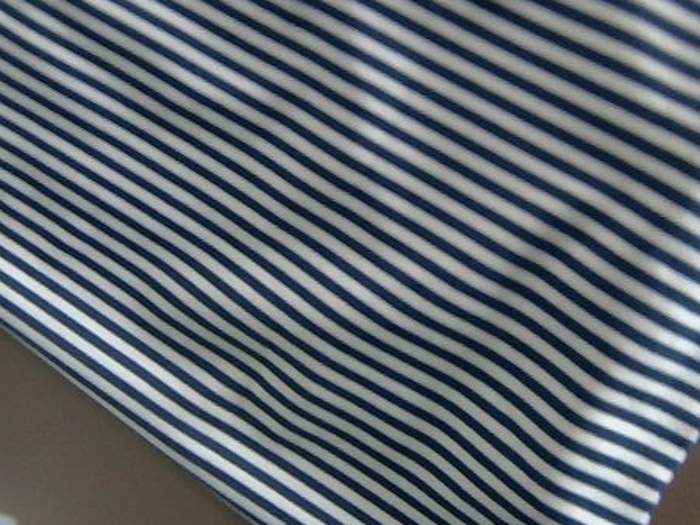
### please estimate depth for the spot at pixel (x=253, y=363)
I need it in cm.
22.5 cm

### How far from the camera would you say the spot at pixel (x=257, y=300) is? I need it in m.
0.219 m

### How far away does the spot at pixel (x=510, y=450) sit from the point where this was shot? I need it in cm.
20.1 cm

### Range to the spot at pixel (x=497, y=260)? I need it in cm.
19.6 cm

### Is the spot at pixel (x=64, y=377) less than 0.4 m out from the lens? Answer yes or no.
Yes

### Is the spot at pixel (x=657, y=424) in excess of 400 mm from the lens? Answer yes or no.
No

